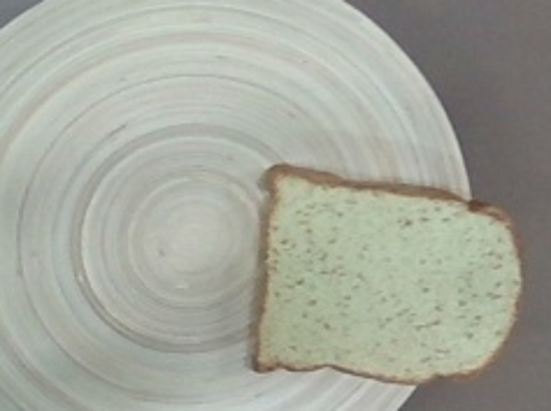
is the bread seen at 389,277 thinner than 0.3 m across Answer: yes
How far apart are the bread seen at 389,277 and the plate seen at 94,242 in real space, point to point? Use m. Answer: about 0.160 m
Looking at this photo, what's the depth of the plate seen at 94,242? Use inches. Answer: about 19.0 in
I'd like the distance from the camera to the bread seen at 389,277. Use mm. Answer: about 487 mm
